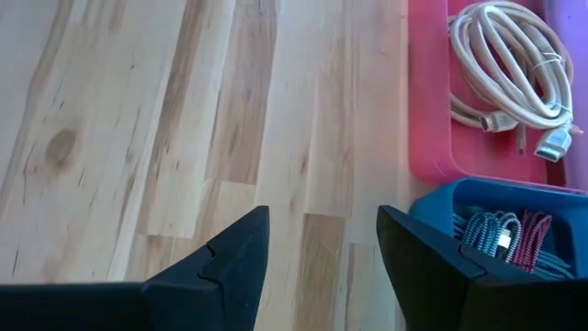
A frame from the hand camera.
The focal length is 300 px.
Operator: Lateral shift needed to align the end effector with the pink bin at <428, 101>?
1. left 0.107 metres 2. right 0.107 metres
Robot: 2
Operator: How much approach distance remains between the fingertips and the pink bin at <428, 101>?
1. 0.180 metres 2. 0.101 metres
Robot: 1
